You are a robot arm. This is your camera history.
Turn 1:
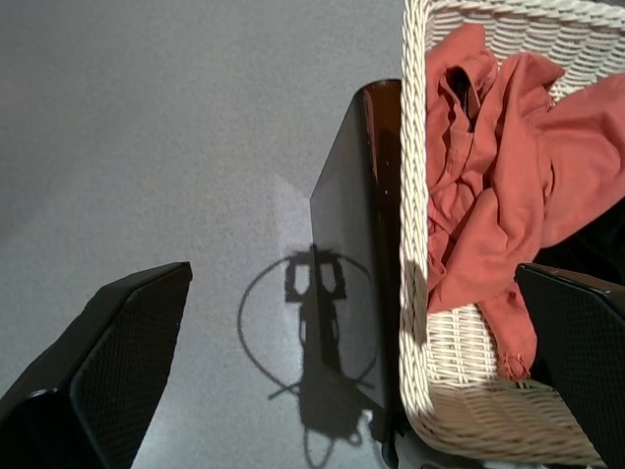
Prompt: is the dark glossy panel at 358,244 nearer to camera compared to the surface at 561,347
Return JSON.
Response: {"estimate": false}

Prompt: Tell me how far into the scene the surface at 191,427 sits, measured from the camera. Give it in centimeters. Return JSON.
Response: {"estimate_cm": 62.0}

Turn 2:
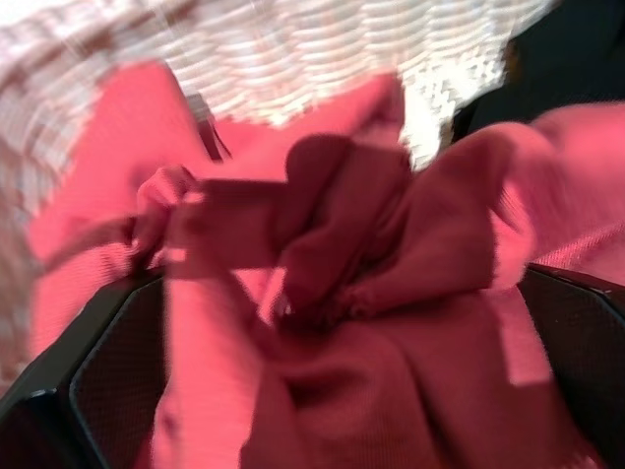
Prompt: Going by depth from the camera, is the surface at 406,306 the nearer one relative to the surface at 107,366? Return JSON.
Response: {"estimate": false}

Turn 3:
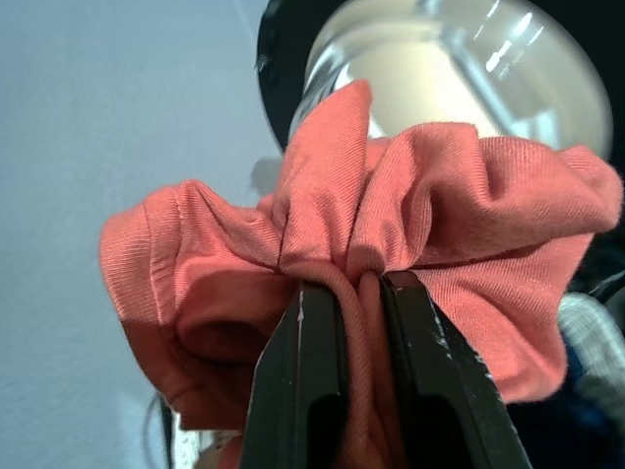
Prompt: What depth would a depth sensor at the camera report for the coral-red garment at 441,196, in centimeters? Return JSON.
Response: {"estimate_cm": 10.3}

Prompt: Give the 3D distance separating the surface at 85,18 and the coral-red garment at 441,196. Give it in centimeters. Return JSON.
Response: {"estimate_cm": 113.4}

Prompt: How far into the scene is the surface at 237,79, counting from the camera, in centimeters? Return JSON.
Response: {"estimate_cm": 91.3}

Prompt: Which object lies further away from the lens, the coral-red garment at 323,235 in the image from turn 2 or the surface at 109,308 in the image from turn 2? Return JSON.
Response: {"estimate": "coral-red garment at 323,235 in the image from turn 2"}

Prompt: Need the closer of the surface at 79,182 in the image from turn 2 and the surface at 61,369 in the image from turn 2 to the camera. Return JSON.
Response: {"estimate": "surface at 61,369 in the image from turn 2"}

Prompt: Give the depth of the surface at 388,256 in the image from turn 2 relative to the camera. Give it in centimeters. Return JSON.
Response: {"estimate_cm": 10.3}

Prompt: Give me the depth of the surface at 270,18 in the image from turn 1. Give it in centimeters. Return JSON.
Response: {"estimate_cm": 72.6}

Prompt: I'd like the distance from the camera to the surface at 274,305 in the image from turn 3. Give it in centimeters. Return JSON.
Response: {"estimate_cm": 11.0}

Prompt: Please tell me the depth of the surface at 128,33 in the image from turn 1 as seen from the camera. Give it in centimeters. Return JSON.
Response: {"estimate_cm": 74.4}

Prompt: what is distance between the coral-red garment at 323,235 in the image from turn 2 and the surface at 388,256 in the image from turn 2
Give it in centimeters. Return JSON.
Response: {"estimate_cm": 1.9}

